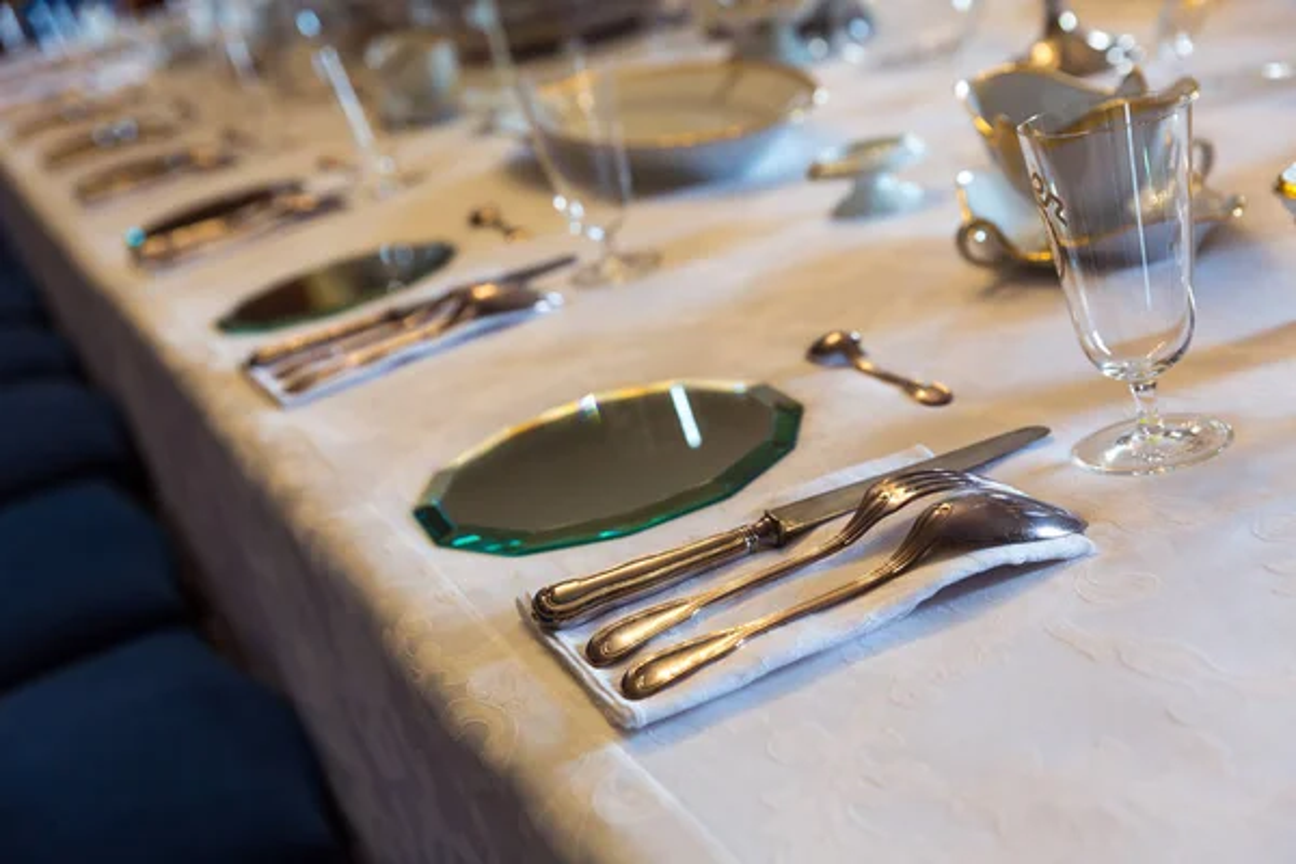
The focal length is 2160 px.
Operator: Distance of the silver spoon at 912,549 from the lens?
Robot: around 85.2 centimetres
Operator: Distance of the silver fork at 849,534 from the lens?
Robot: around 87.7 centimetres
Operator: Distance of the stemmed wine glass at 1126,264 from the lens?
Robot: around 89.2 centimetres
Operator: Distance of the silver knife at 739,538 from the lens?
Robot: around 89.2 centimetres
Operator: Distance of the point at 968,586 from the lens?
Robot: around 84.7 centimetres
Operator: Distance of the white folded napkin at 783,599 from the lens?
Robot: around 85.5 centimetres
